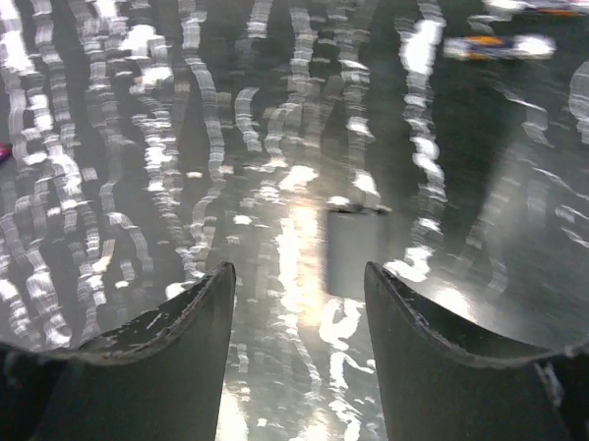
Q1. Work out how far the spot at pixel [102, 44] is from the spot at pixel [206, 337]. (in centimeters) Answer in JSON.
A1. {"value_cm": 27.0}

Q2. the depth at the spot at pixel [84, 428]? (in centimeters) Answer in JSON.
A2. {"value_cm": 5.3}

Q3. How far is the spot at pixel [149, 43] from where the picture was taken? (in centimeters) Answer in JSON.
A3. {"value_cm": 27.0}

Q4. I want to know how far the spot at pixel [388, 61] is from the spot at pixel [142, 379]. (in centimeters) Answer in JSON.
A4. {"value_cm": 20.6}

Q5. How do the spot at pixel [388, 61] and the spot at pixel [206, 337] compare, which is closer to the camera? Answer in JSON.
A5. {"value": "spot at pixel [206, 337]"}

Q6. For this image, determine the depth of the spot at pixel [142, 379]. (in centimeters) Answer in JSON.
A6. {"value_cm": 6.3}

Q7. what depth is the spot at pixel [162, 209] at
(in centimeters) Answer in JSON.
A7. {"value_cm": 29.7}

